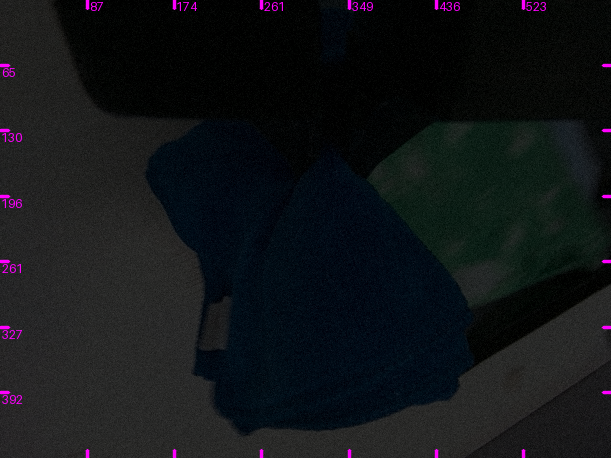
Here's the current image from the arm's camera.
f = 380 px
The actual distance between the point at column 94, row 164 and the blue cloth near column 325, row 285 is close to 31.4 cm.
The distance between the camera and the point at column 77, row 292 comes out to 33.5 cm.
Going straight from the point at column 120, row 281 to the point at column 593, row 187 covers 46.1 cm.
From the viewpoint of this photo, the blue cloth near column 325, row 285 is 11.2 cm away.
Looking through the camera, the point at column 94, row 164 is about 34.0 cm away.
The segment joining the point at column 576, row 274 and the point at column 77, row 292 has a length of 45.7 cm.
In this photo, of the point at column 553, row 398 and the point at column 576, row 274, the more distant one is the point at column 553, row 398.
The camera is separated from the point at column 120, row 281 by 34.4 cm.
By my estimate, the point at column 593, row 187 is 36.2 cm from the camera.
